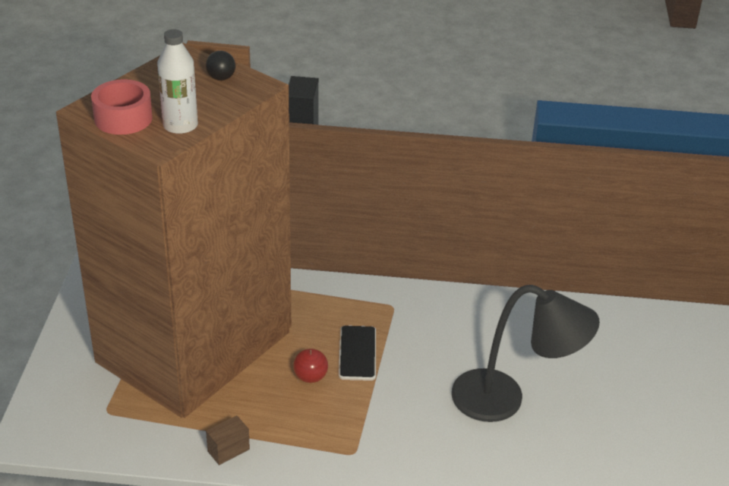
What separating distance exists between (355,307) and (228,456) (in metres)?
0.49

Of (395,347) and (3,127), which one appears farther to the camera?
(3,127)

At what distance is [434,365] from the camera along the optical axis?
96.79 inches

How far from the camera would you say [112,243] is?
2162 mm

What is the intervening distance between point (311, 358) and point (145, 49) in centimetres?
273.1

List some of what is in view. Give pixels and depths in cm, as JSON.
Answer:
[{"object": "ball", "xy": [220, 65], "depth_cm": 212.5}]

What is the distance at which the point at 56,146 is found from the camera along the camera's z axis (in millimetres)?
4258

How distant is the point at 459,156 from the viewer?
277.9 cm

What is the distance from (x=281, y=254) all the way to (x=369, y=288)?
1.085ft

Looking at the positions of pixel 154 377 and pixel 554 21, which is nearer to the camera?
pixel 154 377

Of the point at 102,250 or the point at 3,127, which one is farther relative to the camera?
the point at 3,127

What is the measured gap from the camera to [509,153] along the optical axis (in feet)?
9.06

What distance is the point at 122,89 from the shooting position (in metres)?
2.06

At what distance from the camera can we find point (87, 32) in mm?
4892

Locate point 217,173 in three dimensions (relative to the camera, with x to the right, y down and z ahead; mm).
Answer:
(-254, -120, 2086)

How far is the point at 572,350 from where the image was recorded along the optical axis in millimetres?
2193

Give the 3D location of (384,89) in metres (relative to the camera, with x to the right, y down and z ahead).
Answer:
(0.077, -0.589, 4.617)

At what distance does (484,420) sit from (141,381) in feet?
2.20
